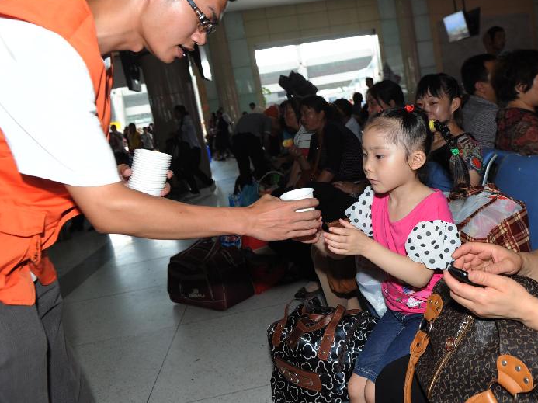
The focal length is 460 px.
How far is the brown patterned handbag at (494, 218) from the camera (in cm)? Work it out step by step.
Endpoints: (452, 216), (527, 216)
Physical size ≈ 30.3 cm
Size in pixels = 527 - 452 = 75 px
Distance = focal length · physical size / size in pixels = 460 · 30.3 / 75 = 185.8 cm
